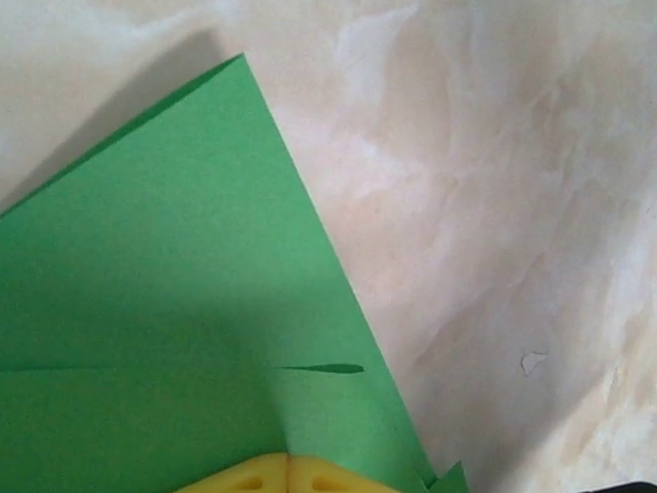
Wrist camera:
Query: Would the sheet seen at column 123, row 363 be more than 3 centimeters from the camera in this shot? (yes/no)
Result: Yes
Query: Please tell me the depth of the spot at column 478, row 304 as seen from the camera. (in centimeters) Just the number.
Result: 13.1
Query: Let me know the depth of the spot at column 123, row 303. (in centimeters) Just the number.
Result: 6.3
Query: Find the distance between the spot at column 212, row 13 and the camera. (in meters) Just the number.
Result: 0.072
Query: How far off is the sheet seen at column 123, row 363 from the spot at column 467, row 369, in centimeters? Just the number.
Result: 9.0
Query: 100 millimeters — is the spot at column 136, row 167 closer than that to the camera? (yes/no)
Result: Yes
